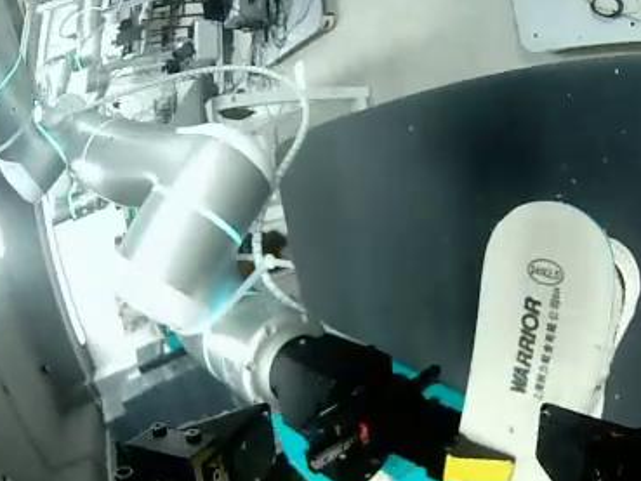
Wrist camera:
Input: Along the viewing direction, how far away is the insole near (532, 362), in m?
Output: The range from the camera to the insole near (532, 362) is 0.146m.
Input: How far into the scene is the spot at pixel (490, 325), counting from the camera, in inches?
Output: The distance from the camera to the spot at pixel (490, 325) is 6.4in.
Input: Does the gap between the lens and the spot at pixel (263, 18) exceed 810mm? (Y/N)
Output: Y.
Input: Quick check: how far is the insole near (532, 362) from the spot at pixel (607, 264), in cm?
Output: The estimated distance from the spot at pixel (607, 264) to the insole near (532, 362) is 6.1cm.
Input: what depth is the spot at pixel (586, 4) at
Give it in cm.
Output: The depth of the spot at pixel (586, 4) is 59.8cm.
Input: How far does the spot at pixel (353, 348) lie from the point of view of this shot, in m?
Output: Along the camera's viewing axis, the spot at pixel (353, 348) is 0.264m out.
